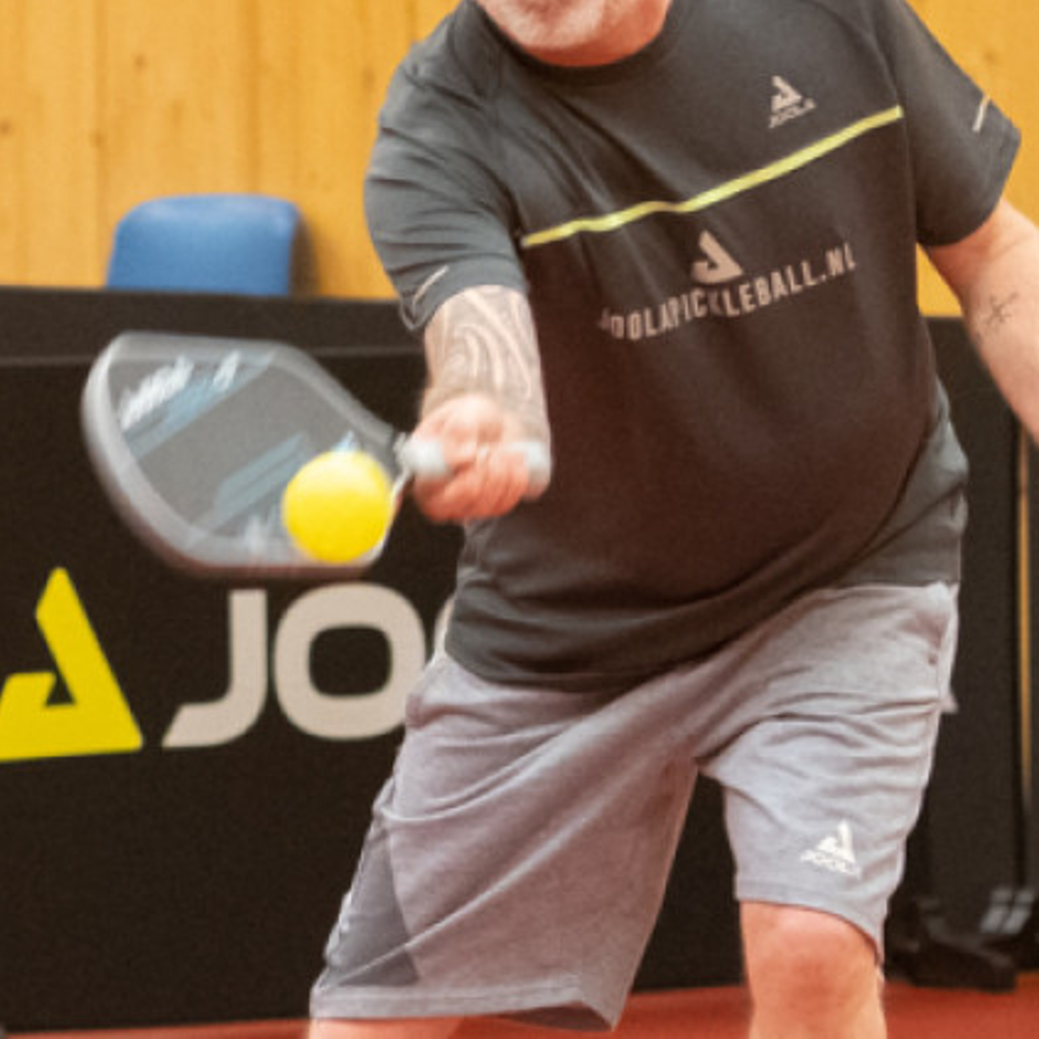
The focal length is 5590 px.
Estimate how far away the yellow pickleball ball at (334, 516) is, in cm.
496.5
